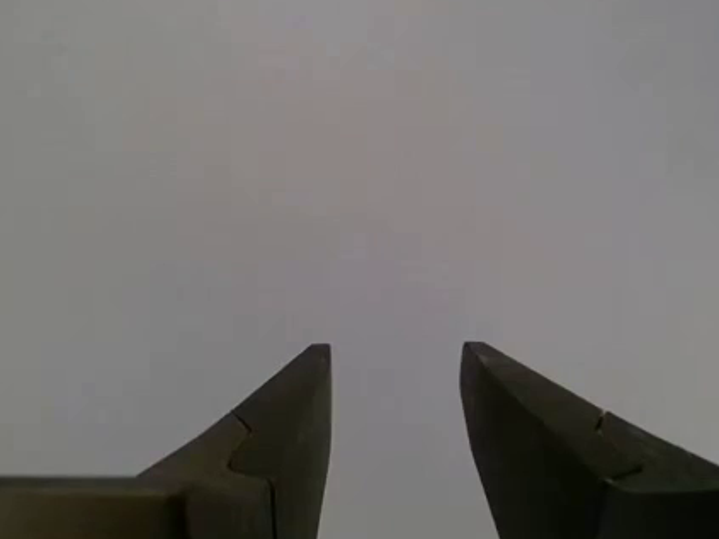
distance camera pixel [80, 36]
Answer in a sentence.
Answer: The depth of pixel [80, 36] is 15.5 cm.
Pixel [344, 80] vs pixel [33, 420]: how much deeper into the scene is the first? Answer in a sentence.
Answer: The depth of pixel [344, 80] minus the depth of pixel [33, 420] comes out to 2.3 cm.
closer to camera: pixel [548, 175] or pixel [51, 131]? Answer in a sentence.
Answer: Comparing how far pixel [548, 175] and pixel [51, 131] are from the camera, the nearer is pixel [51, 131].
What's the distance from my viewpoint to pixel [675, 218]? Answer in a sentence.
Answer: The depth of pixel [675, 218] is 19.8 cm.
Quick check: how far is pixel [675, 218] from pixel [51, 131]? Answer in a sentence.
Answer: Taking depth into account, pixel [675, 218] and pixel [51, 131] are 20.6 cm apart.
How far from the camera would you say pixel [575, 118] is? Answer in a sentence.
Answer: Pixel [575, 118] lies at roughly 19.0 cm from the camera.
